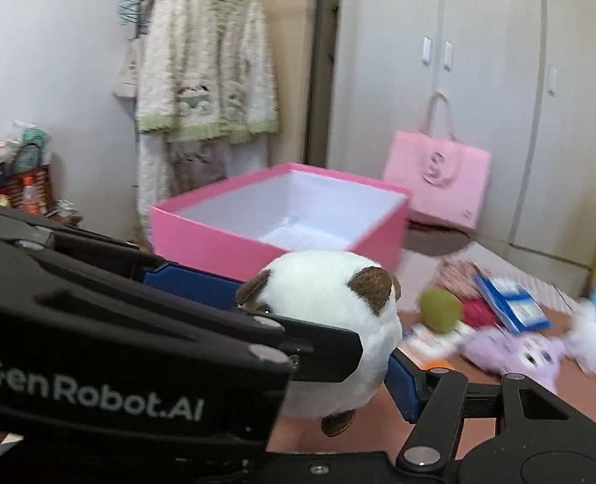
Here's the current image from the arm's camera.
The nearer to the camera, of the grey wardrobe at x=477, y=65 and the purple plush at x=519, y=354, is the purple plush.
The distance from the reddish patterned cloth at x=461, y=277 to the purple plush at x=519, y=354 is 14 centimetres.
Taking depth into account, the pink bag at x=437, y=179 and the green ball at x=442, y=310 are 77 centimetres apart.
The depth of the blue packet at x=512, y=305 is 33 centimetres.
